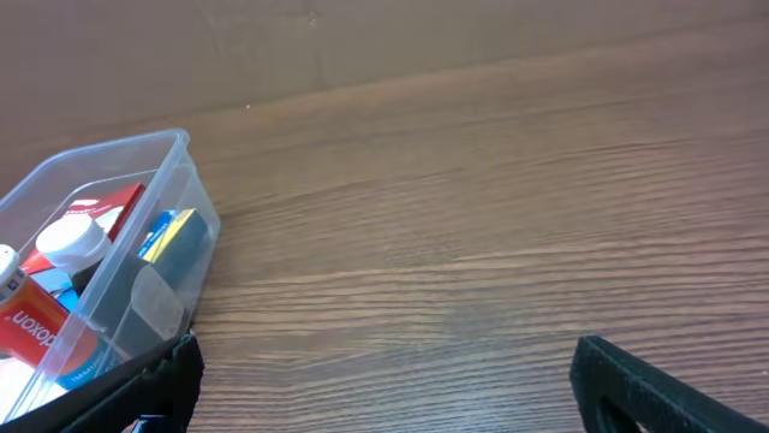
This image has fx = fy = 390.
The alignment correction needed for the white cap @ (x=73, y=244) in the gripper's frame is 17cm left and 3cm down.
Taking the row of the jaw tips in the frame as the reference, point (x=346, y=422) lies below it.
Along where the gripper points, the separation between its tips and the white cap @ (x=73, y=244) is 12cm.
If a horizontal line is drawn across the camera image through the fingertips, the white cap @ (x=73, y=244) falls above it.
